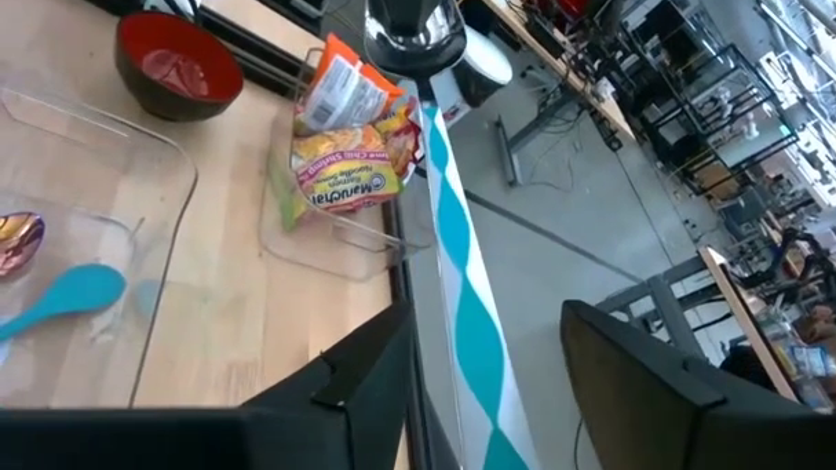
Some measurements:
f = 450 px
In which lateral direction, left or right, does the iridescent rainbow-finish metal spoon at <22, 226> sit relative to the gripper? Left.
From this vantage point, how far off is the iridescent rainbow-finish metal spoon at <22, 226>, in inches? Approx. 12.3 inches.
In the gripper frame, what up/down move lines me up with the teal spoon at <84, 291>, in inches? Down: 3.7 inches.
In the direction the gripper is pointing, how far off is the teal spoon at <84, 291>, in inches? Approx. 7.7 inches.
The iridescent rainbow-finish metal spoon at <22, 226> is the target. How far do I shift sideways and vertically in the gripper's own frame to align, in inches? Left: 12.1 inches; down: 1.7 inches.
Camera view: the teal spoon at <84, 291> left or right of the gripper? Left.
